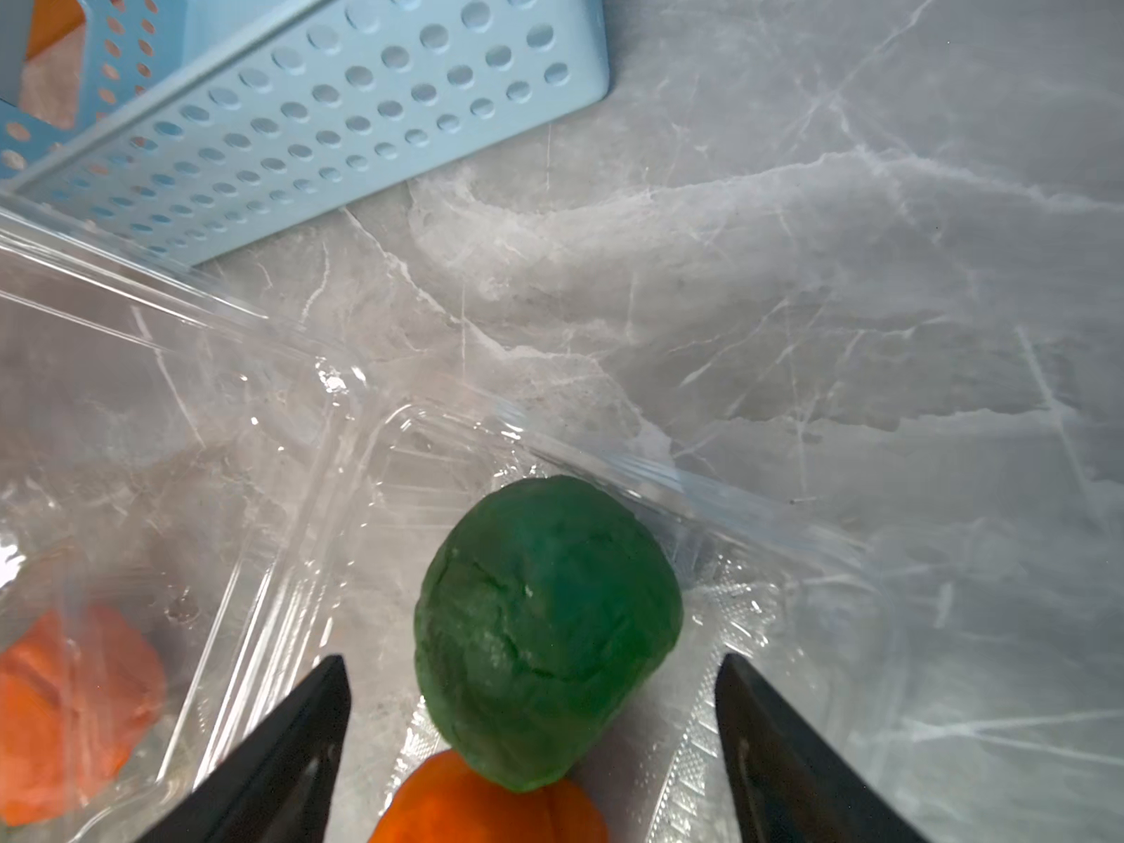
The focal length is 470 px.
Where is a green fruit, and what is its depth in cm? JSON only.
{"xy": [548, 612], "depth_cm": 9.6}
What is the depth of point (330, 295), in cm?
22.6
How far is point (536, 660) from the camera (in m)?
0.094
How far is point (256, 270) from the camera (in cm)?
25.0
